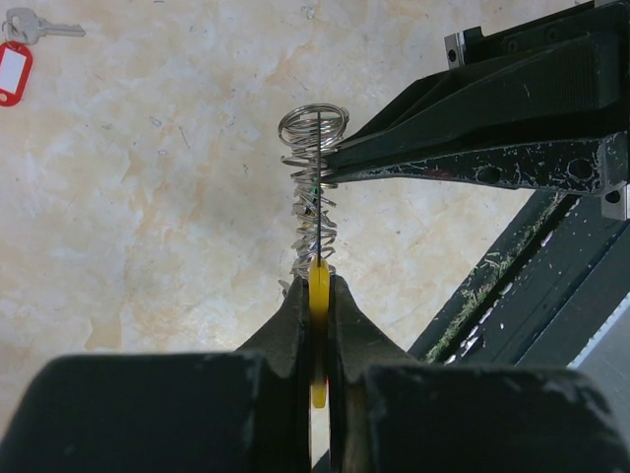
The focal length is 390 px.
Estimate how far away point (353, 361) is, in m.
0.077
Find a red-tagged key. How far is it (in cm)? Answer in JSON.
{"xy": [16, 58], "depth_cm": 28.7}
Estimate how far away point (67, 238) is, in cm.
31.8
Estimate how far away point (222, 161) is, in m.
0.325
